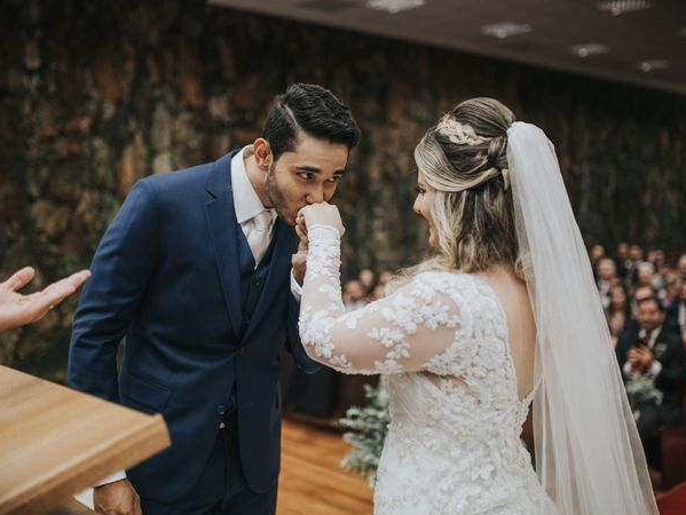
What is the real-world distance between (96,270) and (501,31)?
835cm

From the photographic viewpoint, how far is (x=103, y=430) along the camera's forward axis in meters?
0.87

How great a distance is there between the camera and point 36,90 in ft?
20.6

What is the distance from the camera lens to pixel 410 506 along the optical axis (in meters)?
1.57

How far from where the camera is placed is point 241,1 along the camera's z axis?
745 centimetres

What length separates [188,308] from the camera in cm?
166

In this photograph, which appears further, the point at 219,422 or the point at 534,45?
the point at 534,45

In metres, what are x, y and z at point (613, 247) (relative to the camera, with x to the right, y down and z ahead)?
(5.10, -0.18, 13.01)

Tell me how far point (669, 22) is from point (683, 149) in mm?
6825

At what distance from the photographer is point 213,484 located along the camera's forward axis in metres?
1.71

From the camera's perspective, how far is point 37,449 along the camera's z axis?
0.87 metres

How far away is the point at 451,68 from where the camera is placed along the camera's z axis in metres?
9.99

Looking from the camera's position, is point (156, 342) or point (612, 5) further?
point (612, 5)

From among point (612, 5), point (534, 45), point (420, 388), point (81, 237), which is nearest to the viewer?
point (420, 388)

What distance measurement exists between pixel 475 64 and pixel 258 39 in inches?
152

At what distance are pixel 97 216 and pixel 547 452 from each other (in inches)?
228

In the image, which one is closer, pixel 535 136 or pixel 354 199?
pixel 535 136

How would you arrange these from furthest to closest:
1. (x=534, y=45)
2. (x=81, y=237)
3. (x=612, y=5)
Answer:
(x=534, y=45) > (x=612, y=5) > (x=81, y=237)

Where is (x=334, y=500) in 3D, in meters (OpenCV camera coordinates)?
(-0.05, 1.47, 4.16)

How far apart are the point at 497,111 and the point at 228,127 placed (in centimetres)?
634

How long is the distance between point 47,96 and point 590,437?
19.8 feet

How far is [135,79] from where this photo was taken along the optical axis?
22.7ft

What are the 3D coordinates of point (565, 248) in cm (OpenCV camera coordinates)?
(53, -2, 164)
